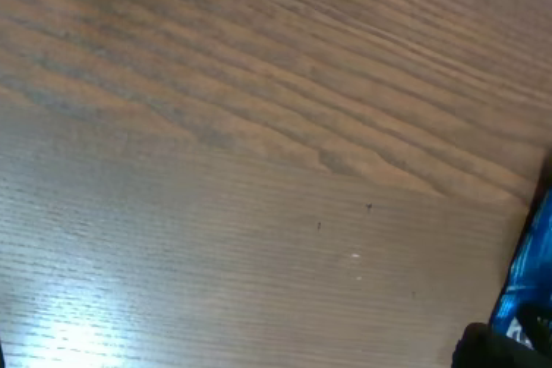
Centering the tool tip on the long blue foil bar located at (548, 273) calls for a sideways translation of 0.241 metres to the right.
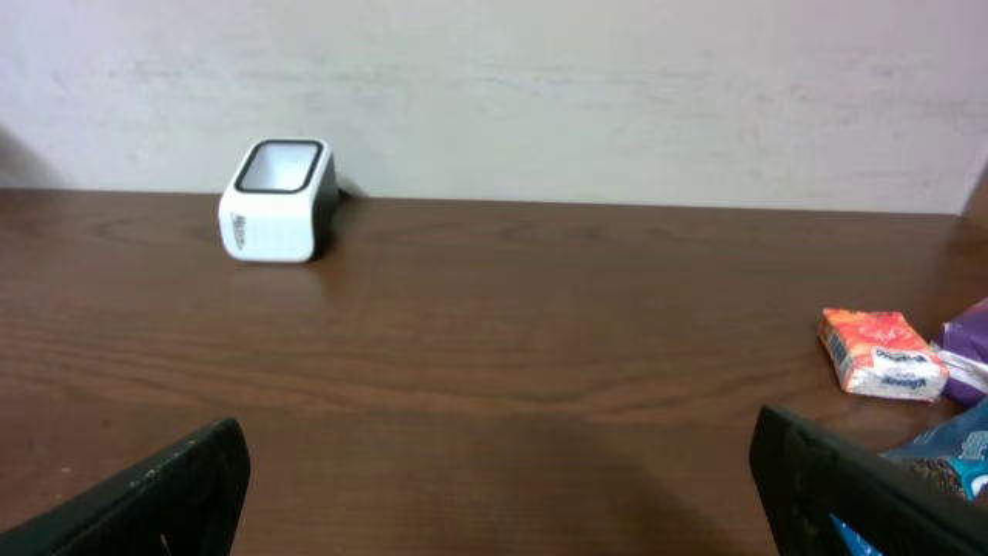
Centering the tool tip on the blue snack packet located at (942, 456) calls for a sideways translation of 0.234 metres to the right.
